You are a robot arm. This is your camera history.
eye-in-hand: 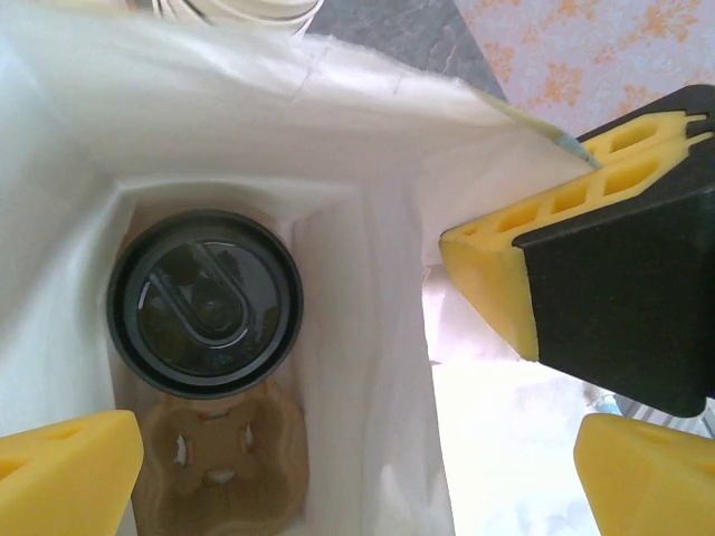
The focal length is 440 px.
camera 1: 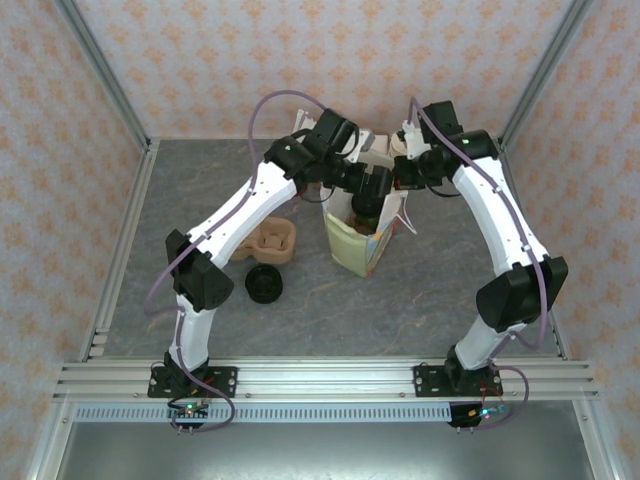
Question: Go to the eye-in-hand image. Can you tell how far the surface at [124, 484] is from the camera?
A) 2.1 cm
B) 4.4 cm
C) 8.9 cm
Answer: C)

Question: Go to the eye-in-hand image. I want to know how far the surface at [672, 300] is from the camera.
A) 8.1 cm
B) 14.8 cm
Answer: A)

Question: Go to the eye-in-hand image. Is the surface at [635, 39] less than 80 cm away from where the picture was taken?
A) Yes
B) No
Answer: A)

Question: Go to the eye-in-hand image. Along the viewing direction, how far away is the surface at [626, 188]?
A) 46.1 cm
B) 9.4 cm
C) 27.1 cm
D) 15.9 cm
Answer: B)

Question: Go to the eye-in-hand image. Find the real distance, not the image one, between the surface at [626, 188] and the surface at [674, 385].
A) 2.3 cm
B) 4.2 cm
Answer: B)

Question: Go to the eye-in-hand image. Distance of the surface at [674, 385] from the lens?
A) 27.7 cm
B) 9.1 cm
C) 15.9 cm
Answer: B)

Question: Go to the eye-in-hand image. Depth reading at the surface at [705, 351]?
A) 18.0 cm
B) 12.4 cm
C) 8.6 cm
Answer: C)

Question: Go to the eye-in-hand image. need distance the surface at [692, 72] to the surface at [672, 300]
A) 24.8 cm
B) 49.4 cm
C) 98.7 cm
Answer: B)

